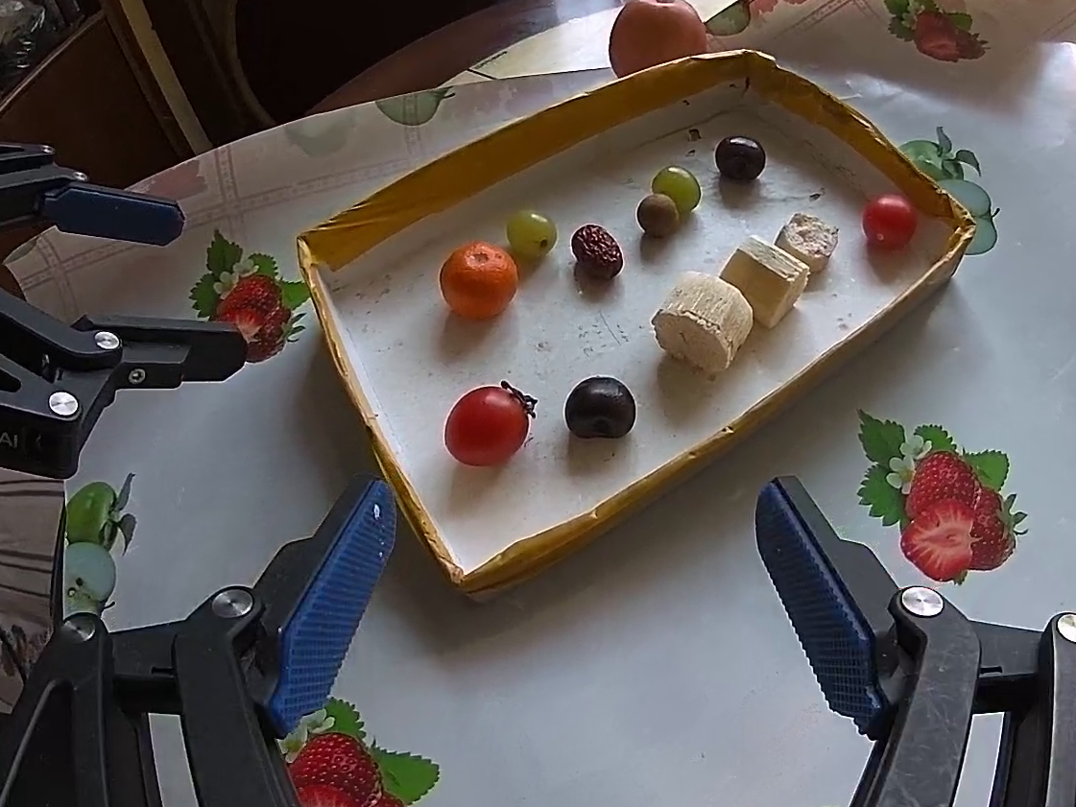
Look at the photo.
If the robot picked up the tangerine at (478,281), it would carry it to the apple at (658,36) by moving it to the right in the frame.
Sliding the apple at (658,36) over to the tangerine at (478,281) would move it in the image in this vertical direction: down.
